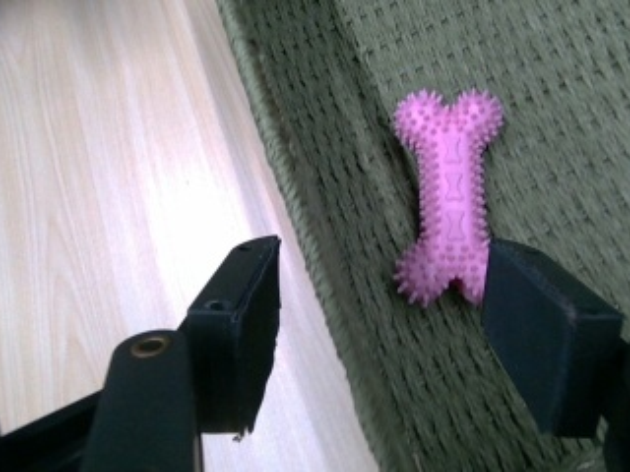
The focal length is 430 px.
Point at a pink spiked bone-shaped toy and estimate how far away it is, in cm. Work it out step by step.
Position in the image: (445, 132)
Edges: (448, 107), (448, 286)
Span in the image = 286 - 107 = 179 px
Actual span ≈ 9.6 cm
Distance = focal length · actual span / span in the image = 430 · 9.6 / 179 = 23.1 cm
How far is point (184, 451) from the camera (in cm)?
4.9
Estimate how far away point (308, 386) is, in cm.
23.7
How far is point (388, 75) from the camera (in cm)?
27.1
